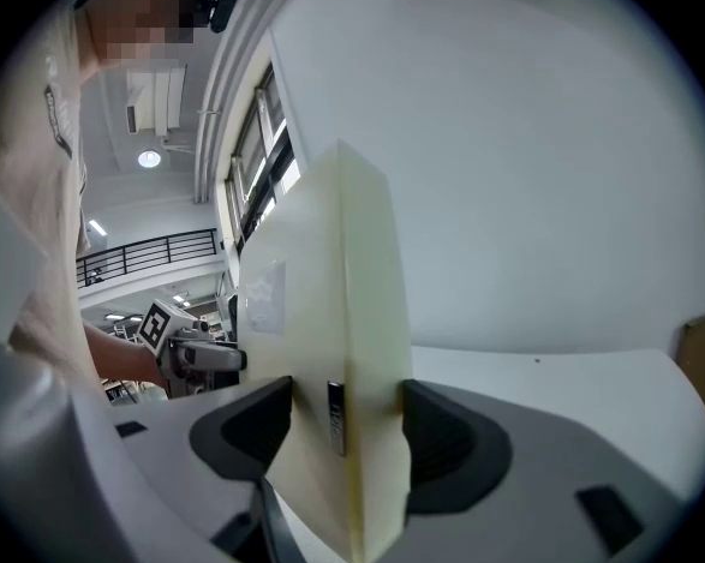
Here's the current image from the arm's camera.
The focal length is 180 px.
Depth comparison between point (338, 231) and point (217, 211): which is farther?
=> Farther: point (217, 211)
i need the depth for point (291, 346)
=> I'd say 11.9 cm.
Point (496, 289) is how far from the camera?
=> Looks like 48.5 cm.
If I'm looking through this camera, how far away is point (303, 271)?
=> That's 11.9 cm.
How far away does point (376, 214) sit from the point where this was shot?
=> Roughly 12.1 cm.
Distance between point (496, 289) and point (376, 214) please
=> The distance is about 57.0 cm.
